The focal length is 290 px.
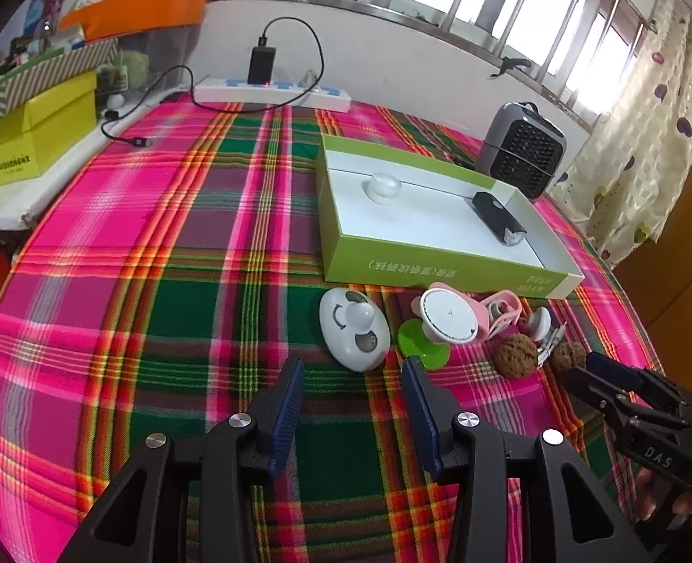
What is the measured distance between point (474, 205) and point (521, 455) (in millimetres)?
277

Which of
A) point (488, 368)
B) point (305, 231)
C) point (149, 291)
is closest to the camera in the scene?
point (149, 291)

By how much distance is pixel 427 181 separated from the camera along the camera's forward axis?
0.282 metres

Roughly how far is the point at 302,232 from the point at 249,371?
0.103 metres

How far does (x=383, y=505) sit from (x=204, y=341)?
112 mm

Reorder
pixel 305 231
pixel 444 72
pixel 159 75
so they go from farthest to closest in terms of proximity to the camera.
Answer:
pixel 444 72 → pixel 159 75 → pixel 305 231

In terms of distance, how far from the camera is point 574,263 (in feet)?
0.713

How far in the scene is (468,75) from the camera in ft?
1.595

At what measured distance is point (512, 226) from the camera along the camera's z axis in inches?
9.75

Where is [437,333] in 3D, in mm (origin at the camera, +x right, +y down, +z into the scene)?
(42, 23, 127)

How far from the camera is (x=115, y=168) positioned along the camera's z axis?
197 mm

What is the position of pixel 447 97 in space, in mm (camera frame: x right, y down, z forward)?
(224, -416, 531)

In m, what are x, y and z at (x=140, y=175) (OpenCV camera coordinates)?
(-0.181, -0.094, 0.197)

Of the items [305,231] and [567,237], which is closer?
[305,231]

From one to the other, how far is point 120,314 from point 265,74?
16.39 inches

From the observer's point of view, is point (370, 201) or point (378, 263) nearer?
point (378, 263)

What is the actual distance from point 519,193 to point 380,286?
0.241 metres

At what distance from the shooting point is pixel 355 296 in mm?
143

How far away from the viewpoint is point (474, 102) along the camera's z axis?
1.754 ft

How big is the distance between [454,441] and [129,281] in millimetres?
176

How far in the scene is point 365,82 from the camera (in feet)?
1.670

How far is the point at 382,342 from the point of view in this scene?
13.7cm

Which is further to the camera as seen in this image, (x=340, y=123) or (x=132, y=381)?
(x=340, y=123)
